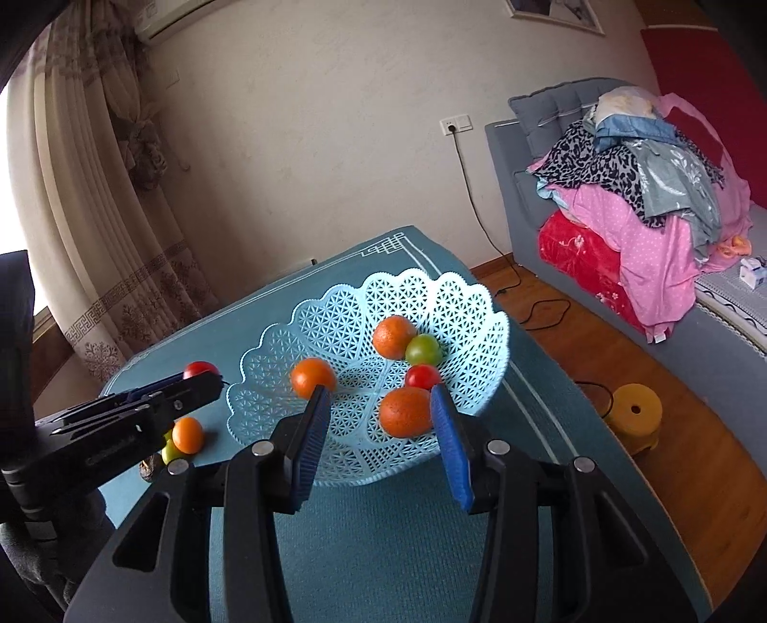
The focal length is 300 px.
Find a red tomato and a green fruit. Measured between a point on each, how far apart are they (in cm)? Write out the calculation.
Red tomato: pixel (422, 375), depth ≈ 20.8 cm
Green fruit: pixel (424, 349), depth ≈ 23.1 cm
Difference in the image plane ≈ 1.7 cm
Depth difference = 23.1 - 20.8 = 2.3 cm
Total distance = √(difference in the image plane² + depth difference²) = √(1.7² + 2.3²) = 2.9 cm
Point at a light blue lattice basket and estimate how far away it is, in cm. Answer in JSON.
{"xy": [334, 327], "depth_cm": 29.9}
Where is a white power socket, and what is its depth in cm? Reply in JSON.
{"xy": [459, 122], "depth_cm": 129.7}
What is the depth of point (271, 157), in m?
1.229
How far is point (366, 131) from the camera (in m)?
1.260
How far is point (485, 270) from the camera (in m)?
1.723
